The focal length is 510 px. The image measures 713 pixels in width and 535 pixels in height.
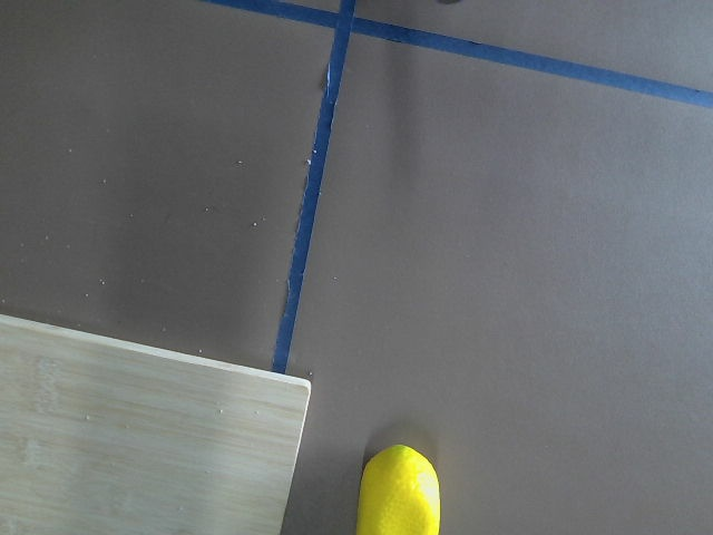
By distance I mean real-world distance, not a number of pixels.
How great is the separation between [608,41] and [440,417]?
11.23 inches

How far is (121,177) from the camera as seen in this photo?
0.350 metres

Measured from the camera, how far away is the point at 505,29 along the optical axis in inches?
13.78

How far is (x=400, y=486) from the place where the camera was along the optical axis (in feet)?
1.072

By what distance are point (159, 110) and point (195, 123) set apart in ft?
0.082

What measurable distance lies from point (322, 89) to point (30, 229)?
22.0 centimetres

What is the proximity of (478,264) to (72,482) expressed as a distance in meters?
0.314

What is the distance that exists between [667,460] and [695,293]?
0.123m

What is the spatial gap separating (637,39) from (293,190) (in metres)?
0.258

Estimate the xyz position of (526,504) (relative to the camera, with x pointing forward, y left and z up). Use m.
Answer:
(0.371, -0.121, -0.172)

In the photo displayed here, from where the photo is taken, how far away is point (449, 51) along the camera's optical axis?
0.350m

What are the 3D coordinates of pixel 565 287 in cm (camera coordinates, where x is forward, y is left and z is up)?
(36.2, -14.6, -1.5)

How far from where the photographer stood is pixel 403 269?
35.8 cm

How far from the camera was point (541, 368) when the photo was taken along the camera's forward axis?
1.199 ft

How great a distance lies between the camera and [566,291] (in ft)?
1.190

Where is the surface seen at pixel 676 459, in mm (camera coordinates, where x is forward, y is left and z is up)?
(372, -231, -141)

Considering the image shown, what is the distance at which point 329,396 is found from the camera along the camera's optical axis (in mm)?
362

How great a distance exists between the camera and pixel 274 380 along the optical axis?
1.152ft
